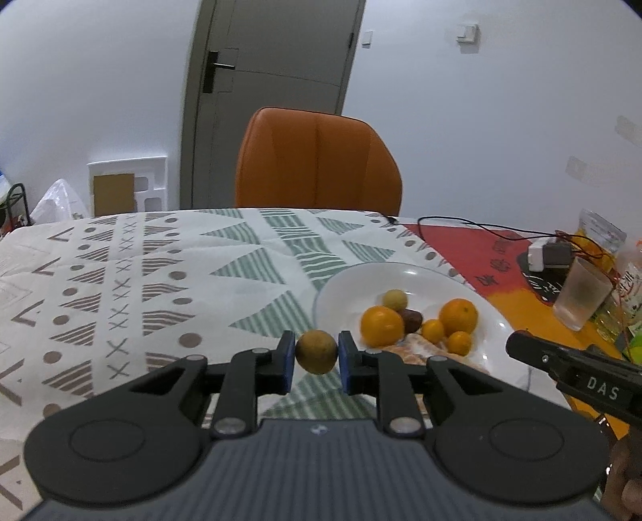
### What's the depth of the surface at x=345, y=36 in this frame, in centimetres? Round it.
132 centimetres

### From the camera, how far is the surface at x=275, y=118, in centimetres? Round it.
64 centimetres

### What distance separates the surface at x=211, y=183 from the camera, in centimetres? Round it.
153 centimetres

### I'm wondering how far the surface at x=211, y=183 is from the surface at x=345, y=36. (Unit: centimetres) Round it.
115 centimetres

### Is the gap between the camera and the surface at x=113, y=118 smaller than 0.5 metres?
no

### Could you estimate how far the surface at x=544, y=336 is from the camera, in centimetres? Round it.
33 centimetres

